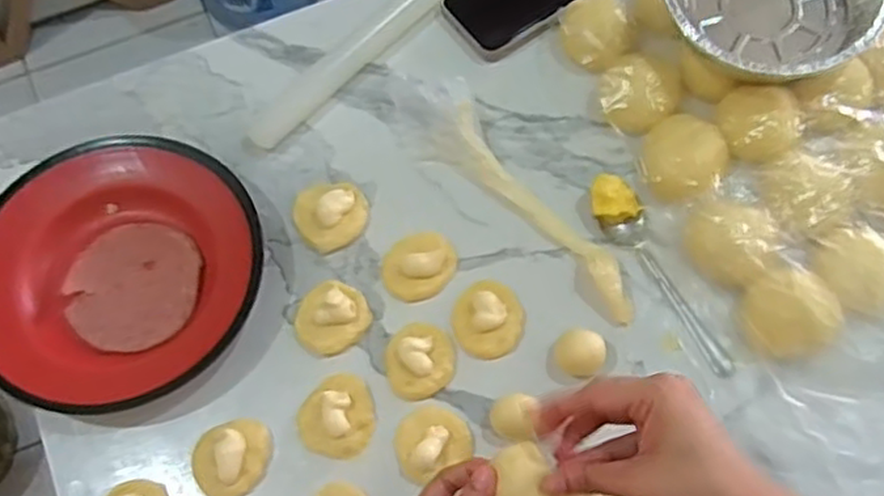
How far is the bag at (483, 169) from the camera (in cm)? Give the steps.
Edges: (402, 77), (626, 325)
True size ≈ 25.8 cm
Apparent size = √((626 - 402)² + (325 - 77)²) = 334 px
Focal length ≈ 740 px
Distance = focal length · true size / apparent size = 740 · 25.8 / 334 = 57.2 cm
